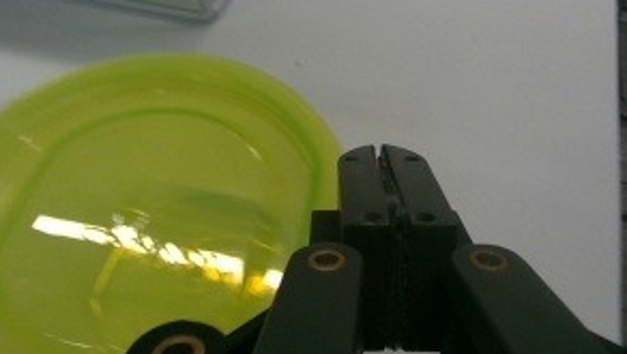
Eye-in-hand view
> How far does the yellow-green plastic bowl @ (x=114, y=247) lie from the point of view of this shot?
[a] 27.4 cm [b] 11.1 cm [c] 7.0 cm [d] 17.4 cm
d
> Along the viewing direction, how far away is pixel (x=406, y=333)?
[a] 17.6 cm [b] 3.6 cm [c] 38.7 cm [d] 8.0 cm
d
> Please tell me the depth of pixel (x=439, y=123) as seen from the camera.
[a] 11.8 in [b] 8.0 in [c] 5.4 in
b
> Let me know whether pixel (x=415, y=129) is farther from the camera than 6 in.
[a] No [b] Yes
b
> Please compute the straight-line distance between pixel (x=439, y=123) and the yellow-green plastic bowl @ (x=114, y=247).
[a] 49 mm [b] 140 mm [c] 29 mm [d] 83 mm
b
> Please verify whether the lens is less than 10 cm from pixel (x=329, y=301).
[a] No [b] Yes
b
